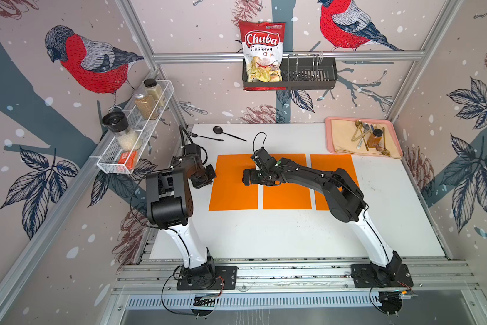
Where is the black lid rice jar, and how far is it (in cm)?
(116, 122), 64.3 cm
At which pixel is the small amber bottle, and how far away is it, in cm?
(374, 140), 106.9 cm
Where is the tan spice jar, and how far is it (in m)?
(153, 88), 0.815 m
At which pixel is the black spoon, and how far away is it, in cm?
(217, 129), 118.7 cm
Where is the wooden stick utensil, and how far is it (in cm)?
(384, 147), 110.6 cm
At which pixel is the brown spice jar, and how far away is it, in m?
(144, 103), 0.763 m
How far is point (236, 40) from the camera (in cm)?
92.8
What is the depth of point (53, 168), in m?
0.55
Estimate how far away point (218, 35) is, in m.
0.91
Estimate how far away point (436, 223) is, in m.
0.92
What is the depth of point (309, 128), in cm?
122.2
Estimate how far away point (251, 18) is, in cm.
86.5
